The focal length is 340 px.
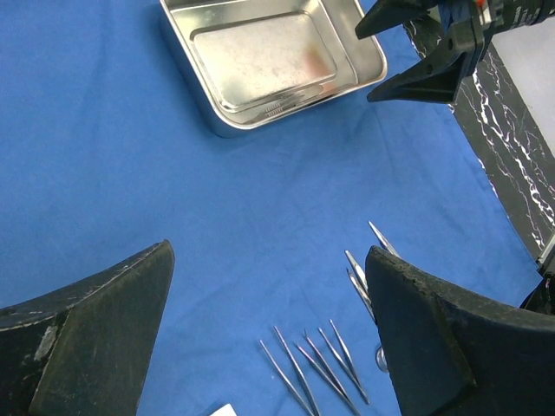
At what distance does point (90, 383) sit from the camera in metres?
0.083

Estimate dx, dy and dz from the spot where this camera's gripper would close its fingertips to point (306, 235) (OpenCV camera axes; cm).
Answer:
(3.9, 0.8, 21.2)

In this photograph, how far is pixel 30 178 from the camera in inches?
10.31

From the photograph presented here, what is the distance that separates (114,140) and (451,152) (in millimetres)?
443

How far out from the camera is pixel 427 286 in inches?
3.77

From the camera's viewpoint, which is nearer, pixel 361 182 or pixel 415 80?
pixel 415 80

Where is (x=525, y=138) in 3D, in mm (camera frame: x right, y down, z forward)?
(463, -131, 610)

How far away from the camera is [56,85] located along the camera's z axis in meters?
0.282

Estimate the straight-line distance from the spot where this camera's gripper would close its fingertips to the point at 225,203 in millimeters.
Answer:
186

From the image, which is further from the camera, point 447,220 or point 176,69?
point 447,220

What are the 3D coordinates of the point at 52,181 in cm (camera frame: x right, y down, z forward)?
(-17.4, -2.3, 26.8)

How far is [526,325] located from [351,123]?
38.0cm

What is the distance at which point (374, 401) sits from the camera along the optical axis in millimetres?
361

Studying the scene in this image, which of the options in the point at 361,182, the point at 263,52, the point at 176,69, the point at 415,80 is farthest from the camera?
the point at 361,182

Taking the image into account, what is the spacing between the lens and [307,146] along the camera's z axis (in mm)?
383

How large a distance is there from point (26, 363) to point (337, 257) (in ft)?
1.098

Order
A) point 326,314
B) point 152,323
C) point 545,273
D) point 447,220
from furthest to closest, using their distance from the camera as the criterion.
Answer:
point 545,273 → point 447,220 → point 326,314 → point 152,323

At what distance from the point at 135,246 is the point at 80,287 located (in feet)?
0.661

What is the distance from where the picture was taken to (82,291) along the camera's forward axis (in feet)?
0.296

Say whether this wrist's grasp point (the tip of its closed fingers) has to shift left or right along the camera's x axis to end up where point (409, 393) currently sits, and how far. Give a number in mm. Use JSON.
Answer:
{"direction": "right", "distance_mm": 43}

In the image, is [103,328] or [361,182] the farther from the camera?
[361,182]

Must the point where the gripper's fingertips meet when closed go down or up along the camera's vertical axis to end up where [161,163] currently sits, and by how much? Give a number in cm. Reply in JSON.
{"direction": "up", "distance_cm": 6.2}

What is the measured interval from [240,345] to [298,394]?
0.077 meters

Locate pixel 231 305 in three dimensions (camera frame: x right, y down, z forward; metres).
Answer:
(-0.037, 0.087, 0.312)

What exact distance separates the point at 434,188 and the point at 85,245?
1.380 ft

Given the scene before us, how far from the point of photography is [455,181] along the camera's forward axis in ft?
1.585

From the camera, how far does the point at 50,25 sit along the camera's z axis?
28.9 cm
